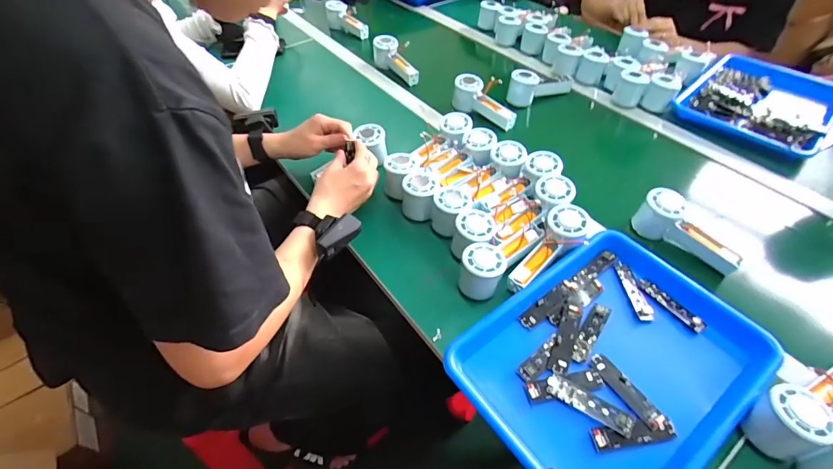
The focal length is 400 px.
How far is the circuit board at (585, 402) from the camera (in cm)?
45.8
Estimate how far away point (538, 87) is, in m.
0.865
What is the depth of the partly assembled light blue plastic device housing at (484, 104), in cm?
84.4
